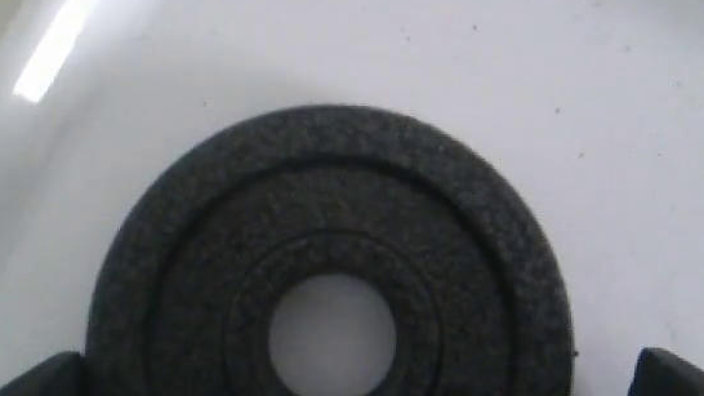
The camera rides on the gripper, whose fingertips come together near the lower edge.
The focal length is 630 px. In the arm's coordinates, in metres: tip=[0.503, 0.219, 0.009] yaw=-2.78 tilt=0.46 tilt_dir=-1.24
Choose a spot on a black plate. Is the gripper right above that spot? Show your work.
Black plate: pixel (332, 337)
Where the gripper would land: (363, 393)
Gap right in the image ≈ -0.006 m
Gap up in the image ≈ 0.010 m
Image right, in the arm's axes = (cos(yaw), sin(yaw)) = (cos(-2.78), sin(-2.78)) = (-0.935, -0.354)
Image up, in the arm's axes = (-sin(yaw), cos(yaw)) = (0.354, -0.935)
Move = gap right × image right + gap up × image up = -0.006 × (-0.935, -0.354) + 0.010 × (0.354, -0.935) = (0.009, -0.007) m
Target = tip + move = (0.503, 0.219) + (0.009, -0.007) = (0.512, 0.212) m
Length of the move = √(0.009² + (-0.007)²) = 0.011 m
Lined up (within 0.02 m)? 0.011 < 0.02, so yes
